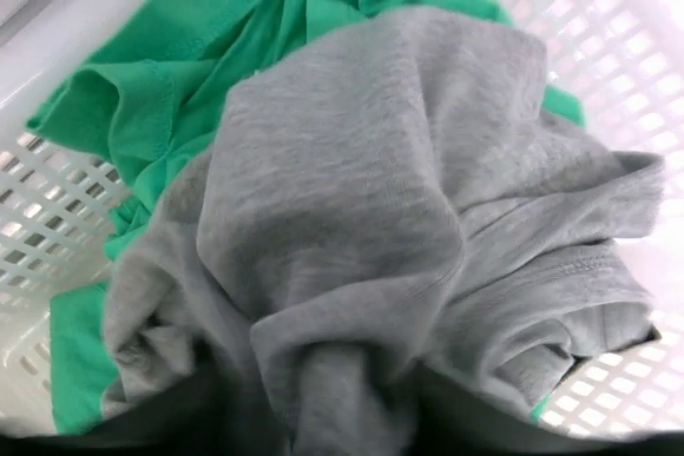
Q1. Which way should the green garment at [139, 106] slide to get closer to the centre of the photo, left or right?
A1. right

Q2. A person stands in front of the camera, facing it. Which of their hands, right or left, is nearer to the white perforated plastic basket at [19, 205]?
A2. right

